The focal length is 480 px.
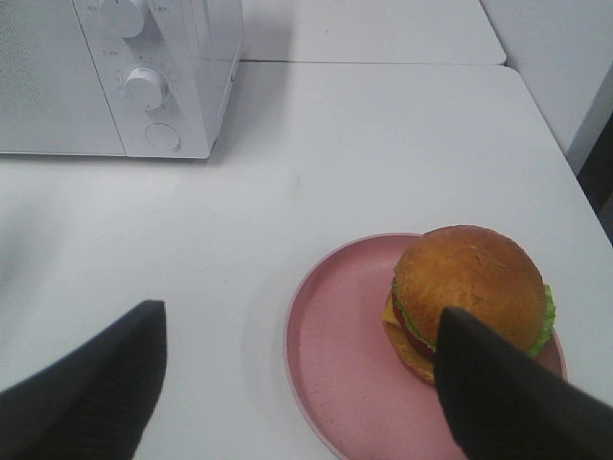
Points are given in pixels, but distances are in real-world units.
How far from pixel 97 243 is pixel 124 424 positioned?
413 millimetres

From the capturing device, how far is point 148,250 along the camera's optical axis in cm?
46.1

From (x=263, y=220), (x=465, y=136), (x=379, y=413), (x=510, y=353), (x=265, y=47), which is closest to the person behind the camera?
(x=510, y=353)

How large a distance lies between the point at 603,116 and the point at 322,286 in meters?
0.374

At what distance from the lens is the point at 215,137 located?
55.0 centimetres

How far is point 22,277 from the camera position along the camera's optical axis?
0.440 meters

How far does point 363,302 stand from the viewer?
412 mm

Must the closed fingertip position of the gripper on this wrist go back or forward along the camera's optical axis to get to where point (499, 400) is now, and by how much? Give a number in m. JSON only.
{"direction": "back", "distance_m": 0.031}

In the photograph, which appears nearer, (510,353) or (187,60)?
(510,353)

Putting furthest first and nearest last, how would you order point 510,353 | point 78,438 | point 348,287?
point 348,287, point 510,353, point 78,438

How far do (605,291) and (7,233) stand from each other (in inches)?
22.24

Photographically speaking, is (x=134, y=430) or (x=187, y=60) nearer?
(x=134, y=430)

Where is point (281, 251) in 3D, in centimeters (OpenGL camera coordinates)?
(-2.5, -3.8, -46.0)

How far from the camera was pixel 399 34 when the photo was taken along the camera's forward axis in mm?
767

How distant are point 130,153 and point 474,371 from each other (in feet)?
1.632

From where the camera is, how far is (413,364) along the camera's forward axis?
0.359 meters

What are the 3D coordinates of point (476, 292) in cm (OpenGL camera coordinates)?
(10.8, -5.1, -30.7)

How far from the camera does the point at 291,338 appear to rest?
37.7 centimetres

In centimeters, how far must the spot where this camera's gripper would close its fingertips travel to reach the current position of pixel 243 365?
27.9

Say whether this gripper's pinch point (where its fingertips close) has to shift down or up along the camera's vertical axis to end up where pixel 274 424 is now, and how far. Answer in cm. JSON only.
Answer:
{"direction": "down", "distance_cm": 12.2}

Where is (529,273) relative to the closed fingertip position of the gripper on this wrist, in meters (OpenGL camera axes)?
(0.145, -0.009, -0.196)

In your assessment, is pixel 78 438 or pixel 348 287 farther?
pixel 348 287

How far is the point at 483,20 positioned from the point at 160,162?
0.583 meters

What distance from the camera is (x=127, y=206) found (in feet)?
1.649

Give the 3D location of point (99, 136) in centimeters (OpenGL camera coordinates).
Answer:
(-22.2, 8.1, -51.4)

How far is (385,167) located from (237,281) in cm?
22.0

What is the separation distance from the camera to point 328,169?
543mm
